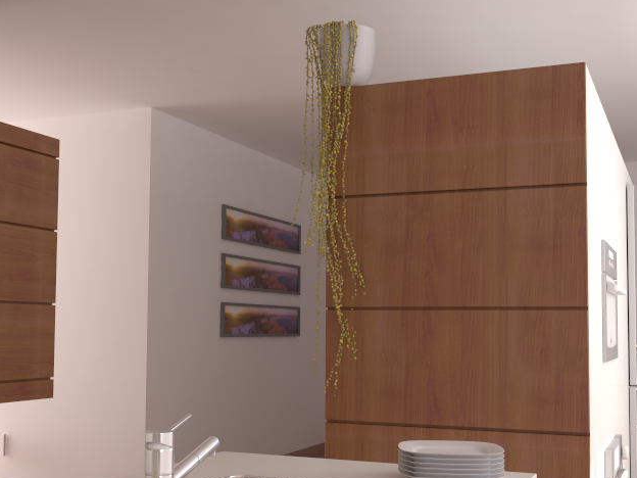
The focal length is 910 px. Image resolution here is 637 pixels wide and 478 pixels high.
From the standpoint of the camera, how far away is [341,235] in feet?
10.7

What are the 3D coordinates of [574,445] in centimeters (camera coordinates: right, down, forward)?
(81, 66, 289)

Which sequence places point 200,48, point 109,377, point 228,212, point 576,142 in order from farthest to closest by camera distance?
1. point 228,212
2. point 109,377
3. point 200,48
4. point 576,142

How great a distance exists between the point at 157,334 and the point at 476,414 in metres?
3.03

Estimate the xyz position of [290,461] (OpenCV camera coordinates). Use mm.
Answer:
(-70, 551, 2229)

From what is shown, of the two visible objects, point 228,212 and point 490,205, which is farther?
point 228,212

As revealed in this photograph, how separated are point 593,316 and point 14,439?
4.13m

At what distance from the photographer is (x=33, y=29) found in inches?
165

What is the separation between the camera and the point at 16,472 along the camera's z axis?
579 centimetres

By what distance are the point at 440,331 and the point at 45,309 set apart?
6.34 feet

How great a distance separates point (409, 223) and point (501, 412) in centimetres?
71

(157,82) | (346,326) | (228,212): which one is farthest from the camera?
(228,212)

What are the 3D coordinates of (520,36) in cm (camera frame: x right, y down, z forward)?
(94, -94, 429)

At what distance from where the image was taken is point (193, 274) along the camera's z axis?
6066mm

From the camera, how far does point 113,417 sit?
555 centimetres

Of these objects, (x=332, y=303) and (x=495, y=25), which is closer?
(x=332, y=303)

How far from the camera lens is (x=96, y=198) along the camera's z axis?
575cm

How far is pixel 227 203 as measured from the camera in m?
6.56

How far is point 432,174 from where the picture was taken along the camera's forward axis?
3.15 m

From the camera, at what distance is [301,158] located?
735 centimetres

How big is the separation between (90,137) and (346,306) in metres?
3.16

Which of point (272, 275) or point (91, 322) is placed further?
point (272, 275)

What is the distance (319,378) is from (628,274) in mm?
3827
